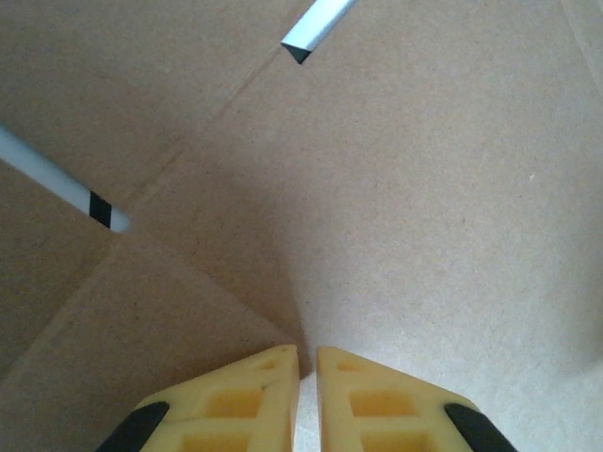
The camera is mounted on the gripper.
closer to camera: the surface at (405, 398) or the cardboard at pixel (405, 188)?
Pretty sure it's the surface at (405, 398).
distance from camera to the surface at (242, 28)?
That's 8.1 centimetres.
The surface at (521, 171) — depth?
I'd estimate 13.0 centimetres.
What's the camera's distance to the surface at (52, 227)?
Estimated at 7.0 centimetres.
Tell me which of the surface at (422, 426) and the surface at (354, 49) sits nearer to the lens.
Should be the surface at (422, 426).
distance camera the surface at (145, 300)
It's about 7.9 centimetres away.
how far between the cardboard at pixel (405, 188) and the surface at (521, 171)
I get 5.3 centimetres.
